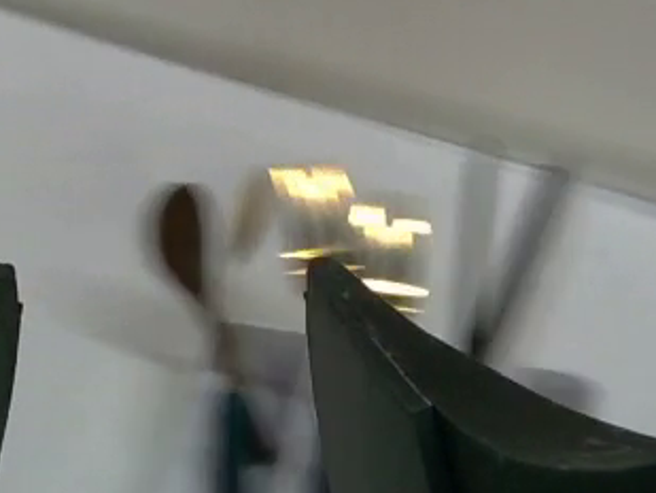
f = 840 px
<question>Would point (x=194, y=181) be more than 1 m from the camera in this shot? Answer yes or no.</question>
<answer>no</answer>
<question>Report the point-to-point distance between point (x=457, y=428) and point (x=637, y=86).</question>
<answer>0.43 m</answer>
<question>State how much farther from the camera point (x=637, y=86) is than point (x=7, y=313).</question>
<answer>0.33 m</answer>
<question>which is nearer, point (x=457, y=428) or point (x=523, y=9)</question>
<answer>point (x=457, y=428)</answer>
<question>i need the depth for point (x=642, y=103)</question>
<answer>0.48 m</answer>
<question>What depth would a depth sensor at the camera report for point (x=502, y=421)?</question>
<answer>0.08 m</answer>
